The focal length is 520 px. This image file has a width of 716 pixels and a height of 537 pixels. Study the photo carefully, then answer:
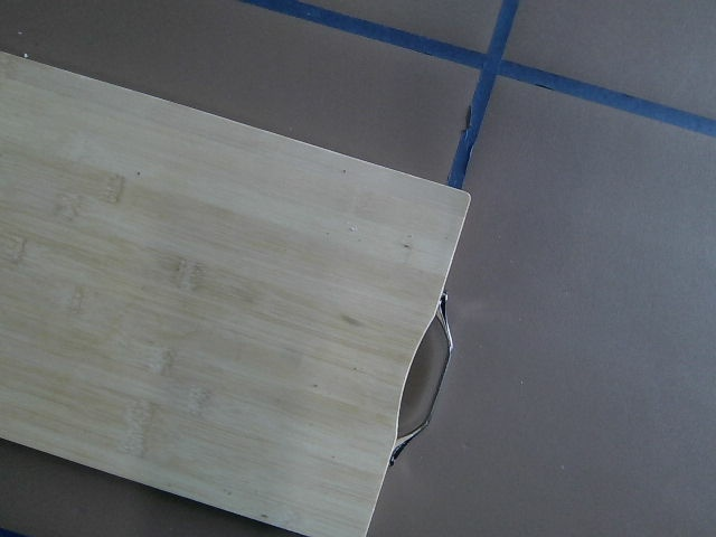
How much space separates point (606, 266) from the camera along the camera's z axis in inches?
13.30

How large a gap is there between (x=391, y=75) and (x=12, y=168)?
255 mm

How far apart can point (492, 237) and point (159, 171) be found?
221 millimetres

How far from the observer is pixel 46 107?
0.336m

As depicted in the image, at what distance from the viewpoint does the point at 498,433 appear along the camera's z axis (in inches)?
13.42

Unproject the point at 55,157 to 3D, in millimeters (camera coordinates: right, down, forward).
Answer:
(-198, -71, 336)

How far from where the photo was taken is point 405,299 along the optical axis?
0.331m

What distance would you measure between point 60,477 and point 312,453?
0.566 ft

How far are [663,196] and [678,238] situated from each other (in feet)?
0.096

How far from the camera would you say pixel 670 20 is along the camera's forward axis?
0.334 meters

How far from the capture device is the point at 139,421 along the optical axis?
1.105 ft

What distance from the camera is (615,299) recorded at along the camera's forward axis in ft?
1.109

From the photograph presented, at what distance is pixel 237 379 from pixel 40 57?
0.831 ft

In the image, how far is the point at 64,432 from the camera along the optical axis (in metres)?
0.339

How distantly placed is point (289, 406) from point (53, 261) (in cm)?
18.1

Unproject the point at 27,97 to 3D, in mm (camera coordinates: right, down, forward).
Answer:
(-216, -110, 336)

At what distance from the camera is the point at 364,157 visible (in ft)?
1.116

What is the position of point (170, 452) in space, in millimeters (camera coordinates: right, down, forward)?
(-123, 121, 337)
